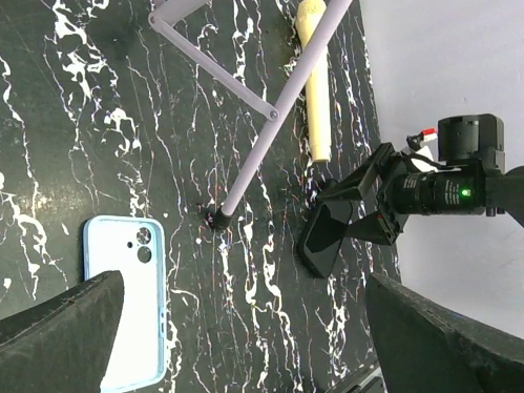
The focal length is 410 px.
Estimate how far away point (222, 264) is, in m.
0.461
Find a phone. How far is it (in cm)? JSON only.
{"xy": [124, 244], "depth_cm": 37.0}
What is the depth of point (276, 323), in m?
0.523
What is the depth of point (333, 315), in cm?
62.4
